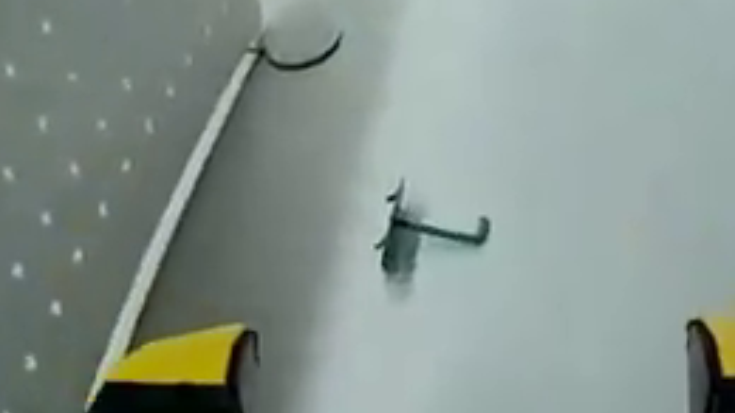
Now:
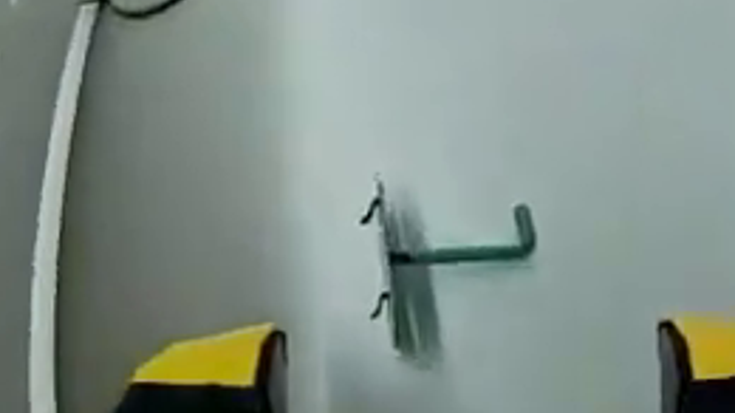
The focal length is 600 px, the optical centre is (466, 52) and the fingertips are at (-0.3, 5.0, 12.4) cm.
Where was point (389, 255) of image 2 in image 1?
[394, 220]
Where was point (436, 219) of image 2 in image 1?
[435, 210]
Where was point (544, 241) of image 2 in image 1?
[494, 238]
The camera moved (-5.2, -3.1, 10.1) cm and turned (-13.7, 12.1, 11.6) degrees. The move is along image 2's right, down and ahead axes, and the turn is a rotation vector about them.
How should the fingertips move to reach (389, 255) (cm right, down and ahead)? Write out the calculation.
Same point in image 1: (394, 220)
Lens distortion: small
Without the rotation = (394, 220) rotated by (13.7, -12.1, -11.6) degrees = (288, 101)
Shift in y = 101 - 255 = -154 px
Pixels from centre = 101 - 52 = 49 px
Depth = (focal length * move down - pixels from centre * move ahead) / shift = (600 * (-3.1) - 49 * 10.1) / (-154) = (-1860 - 494.9) / (-154) = -2354.9 / (-154) = 15.3 cm
Right of the camera ≈ -2.1 cm
Down from the camera ≈ 5.4 cm
From the fingertips = (right, down, depth) - fingertips = (-2.1, 5.4, 15.3) - (-0.3, 5.0, 12.4) = (-1.8, 0.4, 2.9) cm
If I closed now, would that point be between the fingertips? no
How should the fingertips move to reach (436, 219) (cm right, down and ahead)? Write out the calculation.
Same point in image 1: (435, 210)
Lens distortion: small
Without the rotation = (435, 210) rotated by (13.7, -12.1, -11.6) degrees = (327, 82)
Shift in y = 82 - 219 = -137 px
Pixels from centre = 82 - 52 = 30 px
Depth = (focal length * move down - pixels from centre * move ahead) / shift = (600 * (-3.1) - 30 * 10.1) / (-137) = (-1860 - 303) / (-137) = -2163 / (-137) = 15.8 cm
Right of the camera = (x - centre x) * depth / focal length = (436 - 466) * 15.8 / 600 = -0.8 cm
Down from the camera = (y - centre y) * depth / focal length = (219 - 52) * 15.8 / 600 = 4.4 cm
From the fingertips = (right, down, depth) - fingertips = (-0.8, 4.4, 15.8) - (-0.3, 5.0, 12.4) = (-0.5, -0.6, 3.4) cm
If I closed now, would that point be between the fingertips? no
